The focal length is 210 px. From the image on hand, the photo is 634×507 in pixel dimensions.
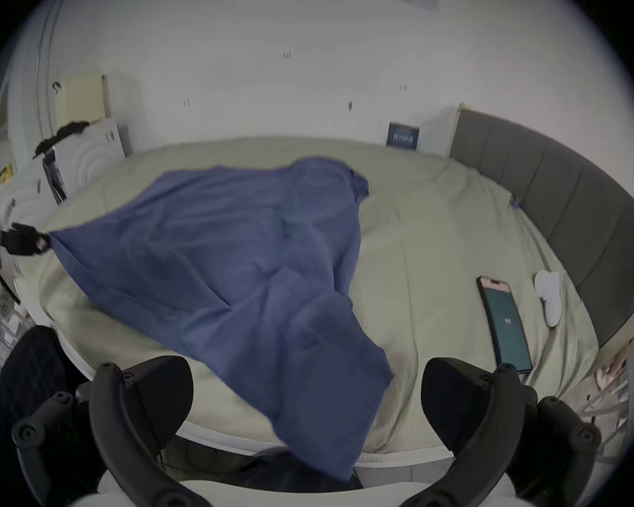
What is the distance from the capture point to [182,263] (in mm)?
253

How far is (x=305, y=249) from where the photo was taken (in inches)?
10.40

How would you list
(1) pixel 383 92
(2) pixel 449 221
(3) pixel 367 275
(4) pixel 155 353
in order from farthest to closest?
(1) pixel 383 92 > (2) pixel 449 221 > (3) pixel 367 275 > (4) pixel 155 353

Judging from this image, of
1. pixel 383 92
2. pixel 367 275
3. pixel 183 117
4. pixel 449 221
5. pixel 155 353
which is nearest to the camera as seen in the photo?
pixel 155 353

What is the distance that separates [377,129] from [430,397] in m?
1.214

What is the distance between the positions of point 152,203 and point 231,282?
330 mm

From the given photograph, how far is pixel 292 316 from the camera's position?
20.1 cm

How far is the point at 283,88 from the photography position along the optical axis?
2.867 ft

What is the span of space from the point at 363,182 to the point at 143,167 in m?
0.890

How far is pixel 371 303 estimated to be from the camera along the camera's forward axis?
239 mm

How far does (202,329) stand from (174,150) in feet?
3.618

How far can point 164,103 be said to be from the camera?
0.878 meters

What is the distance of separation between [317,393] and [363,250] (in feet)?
0.691

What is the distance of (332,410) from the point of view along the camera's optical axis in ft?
0.459

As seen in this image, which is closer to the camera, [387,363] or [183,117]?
[387,363]

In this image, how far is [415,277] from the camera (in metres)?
0.273

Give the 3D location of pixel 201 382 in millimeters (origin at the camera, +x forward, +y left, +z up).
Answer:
(155, 110, -123)

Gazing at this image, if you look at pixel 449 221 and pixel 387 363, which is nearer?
pixel 387 363

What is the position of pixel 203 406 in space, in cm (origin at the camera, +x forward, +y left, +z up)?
(13.9, 10.3, -14.0)

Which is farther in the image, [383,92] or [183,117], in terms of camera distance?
[183,117]

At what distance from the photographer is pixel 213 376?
6.35 inches

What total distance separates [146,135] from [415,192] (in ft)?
5.612

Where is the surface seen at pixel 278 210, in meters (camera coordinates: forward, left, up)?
(0.360, 0.067, 0.076)
